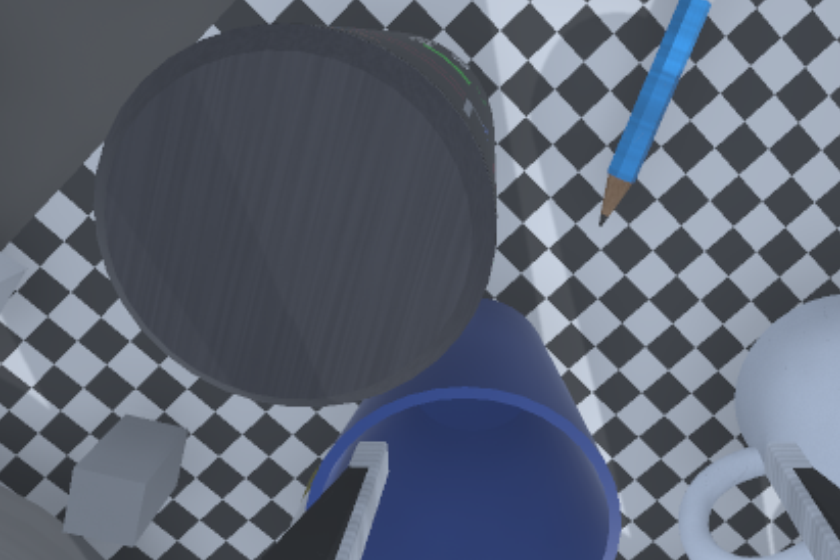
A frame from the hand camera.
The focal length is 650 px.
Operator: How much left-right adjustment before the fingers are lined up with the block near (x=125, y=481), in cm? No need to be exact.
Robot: left by 14
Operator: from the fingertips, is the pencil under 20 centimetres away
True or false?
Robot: true
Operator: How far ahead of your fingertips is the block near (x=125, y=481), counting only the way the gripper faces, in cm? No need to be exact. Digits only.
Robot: 7
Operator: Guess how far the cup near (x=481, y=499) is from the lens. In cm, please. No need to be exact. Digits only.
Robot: 21
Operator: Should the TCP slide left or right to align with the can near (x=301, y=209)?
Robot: left
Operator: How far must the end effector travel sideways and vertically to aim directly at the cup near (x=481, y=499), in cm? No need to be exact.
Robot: left by 2 and down by 7
